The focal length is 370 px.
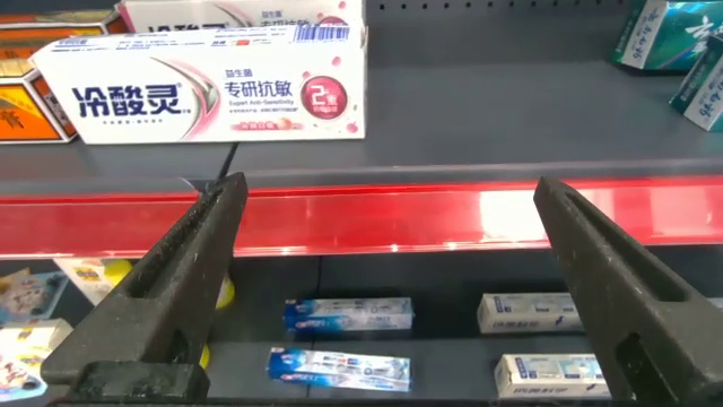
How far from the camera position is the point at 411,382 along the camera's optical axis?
0.544 m

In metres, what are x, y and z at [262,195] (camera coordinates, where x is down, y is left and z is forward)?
(-0.008, 0.057, 0.213)

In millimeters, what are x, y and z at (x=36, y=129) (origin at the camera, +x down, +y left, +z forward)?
(-53, 215, 240)

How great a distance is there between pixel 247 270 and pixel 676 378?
686mm

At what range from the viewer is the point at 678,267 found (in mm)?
659

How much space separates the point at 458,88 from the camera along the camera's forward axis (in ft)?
0.971

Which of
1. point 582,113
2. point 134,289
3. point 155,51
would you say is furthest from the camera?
point 582,113

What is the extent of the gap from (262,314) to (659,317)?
0.630 m

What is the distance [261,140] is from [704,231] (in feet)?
0.914

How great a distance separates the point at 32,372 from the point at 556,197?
69.9 cm

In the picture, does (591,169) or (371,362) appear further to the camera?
(371,362)

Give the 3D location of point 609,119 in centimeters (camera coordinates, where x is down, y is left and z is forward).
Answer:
(-6.3, -17.4, 25.6)

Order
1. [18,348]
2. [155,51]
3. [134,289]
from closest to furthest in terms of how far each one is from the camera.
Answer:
1. [134,289]
2. [155,51]
3. [18,348]

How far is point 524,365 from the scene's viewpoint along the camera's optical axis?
50.5 cm

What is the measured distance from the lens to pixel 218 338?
0.609m

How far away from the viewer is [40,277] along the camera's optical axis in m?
0.699

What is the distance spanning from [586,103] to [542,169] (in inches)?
3.91

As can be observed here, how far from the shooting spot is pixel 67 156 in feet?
0.776

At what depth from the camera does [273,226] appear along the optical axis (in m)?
0.218

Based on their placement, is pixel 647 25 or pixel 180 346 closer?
pixel 180 346

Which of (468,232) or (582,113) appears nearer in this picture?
(468,232)

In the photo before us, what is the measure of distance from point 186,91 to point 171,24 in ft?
0.407

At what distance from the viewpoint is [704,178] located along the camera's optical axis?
0.215m
